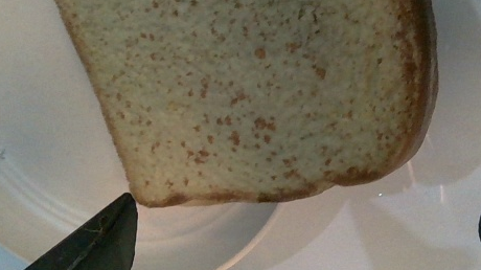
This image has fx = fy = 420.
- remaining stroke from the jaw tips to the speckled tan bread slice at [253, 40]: 5 centimeters.
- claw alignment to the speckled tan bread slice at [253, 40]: Left 1 centimeter, up 3 centimeters.
